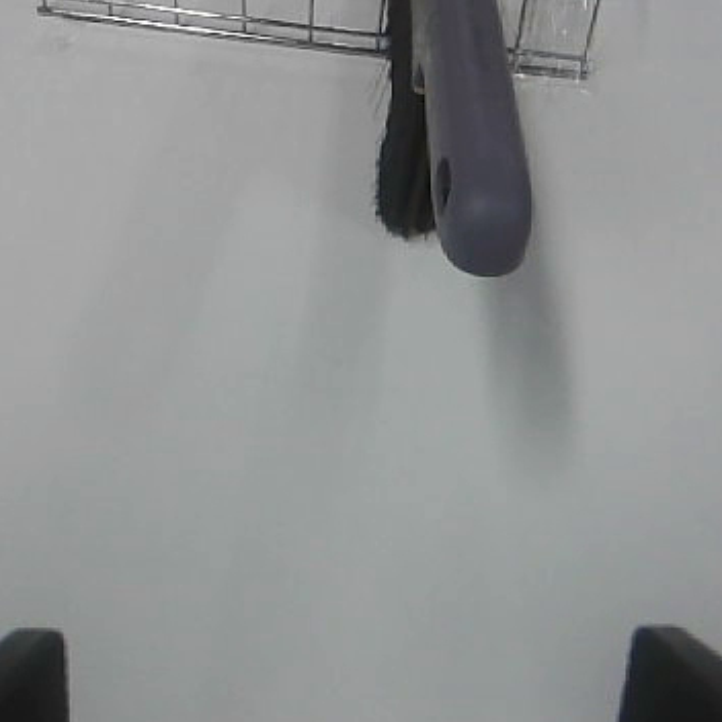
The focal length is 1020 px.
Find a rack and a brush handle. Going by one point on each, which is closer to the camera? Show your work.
Rack: at (304, 13), depth ≈ 57.3 cm
Brush handle: at (462, 78), depth ≈ 32.6 cm
Depths: 32.6 < 57.3
Closer to the camera: brush handle
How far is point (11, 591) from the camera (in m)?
0.374
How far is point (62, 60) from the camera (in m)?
0.540
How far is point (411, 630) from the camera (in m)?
0.372
